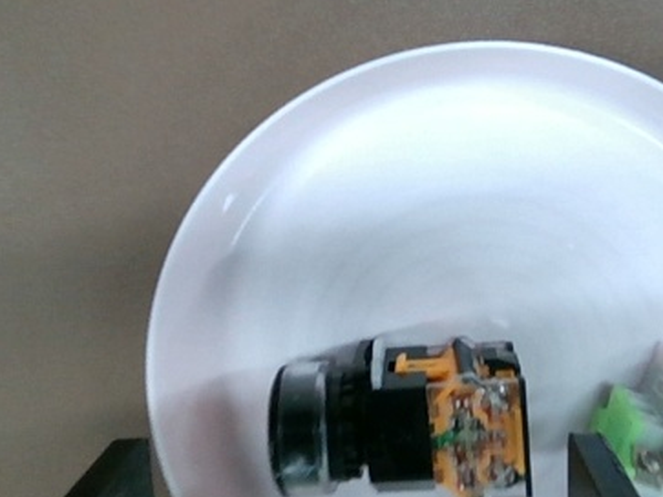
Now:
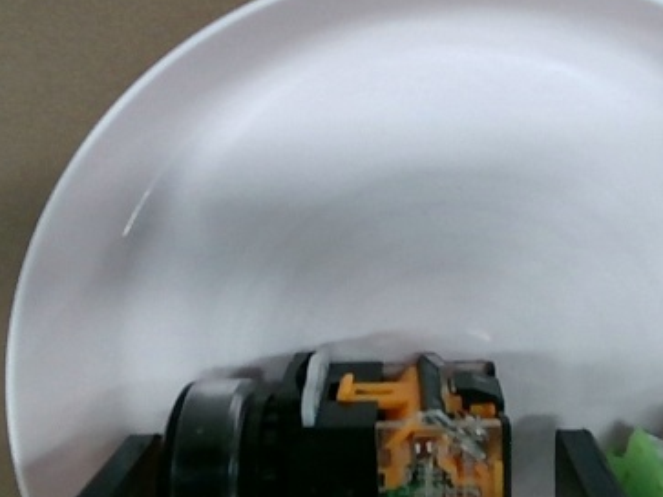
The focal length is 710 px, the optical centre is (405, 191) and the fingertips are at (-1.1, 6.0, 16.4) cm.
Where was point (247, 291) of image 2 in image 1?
[320, 296]
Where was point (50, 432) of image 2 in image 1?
[177, 406]
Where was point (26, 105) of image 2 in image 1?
[146, 162]
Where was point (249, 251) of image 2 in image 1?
[320, 266]
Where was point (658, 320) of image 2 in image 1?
[630, 299]
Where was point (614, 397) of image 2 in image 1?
[601, 359]
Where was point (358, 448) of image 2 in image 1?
[414, 405]
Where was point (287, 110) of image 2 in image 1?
[344, 160]
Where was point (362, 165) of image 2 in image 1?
[404, 196]
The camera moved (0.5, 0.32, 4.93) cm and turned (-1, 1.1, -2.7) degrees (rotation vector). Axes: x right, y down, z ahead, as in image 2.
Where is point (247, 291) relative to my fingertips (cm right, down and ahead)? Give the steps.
Same point in image 1: (320, 296)
Lens distortion: small
With the camera's turn undone = (320, 296) rotated by (1, -1.1, 2.7) degrees = (302, 279)
Disparity in x = 302 - 247 = 55 px
Pixels from centre = 302 - 405 = -103 px
Depth = (focal length * move right - pixels from centre * move ahead) / disparity = (710 * 0.5 - (-103) * 4.93) / 55 = (355 - (-507.79)) / 55 = 862.79 / 55 = 15.7 cm
Right of the camera = (x - centre x) * depth / focal length = (247 - 405) * 15.7 / 710 = -3.5 cm
Down from the camera = (y - centre y) * depth / focal length = (291 - 191) * 15.7 / 710 = 2.2 cm
From the fingertips = (right, down, depth) - fingertips = (-3.5, 2.2, 15.7) - (-1.1, 6.0, 16.4) = (-2.4, -3.8, -0.7) cm
Would the fingertips close on that exact spot? no
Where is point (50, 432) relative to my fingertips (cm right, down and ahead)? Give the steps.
Same point in image 1: (177, 406)
Lens distortion: small
With the camera's turn undone = (177, 406) rotated by (1, -1.1, 2.7) degrees = (153, 383)
Disparity in x = 153 - 50 = 103 px
Pixels from centre = 153 - 405 = -252 px
Depth = (focal length * move right - pixels from centre * move ahead) / disparity = (710 * 0.5 - (-252) * 4.93) / 103 = (355 - (-1242.36)) / 103 = 1597.36 / 103 = 15.5 cm
Right of the camera: about -7.9 cm
Down from the camera: about 5.3 cm
From the fingertips = (right, down, depth) - fingertips = (-7.9, 5.3, 15.5) - (-1.1, 6.0, 16.4) = (-6.8, -0.7, -0.9) cm
Would the fingertips close on that exact spot? no
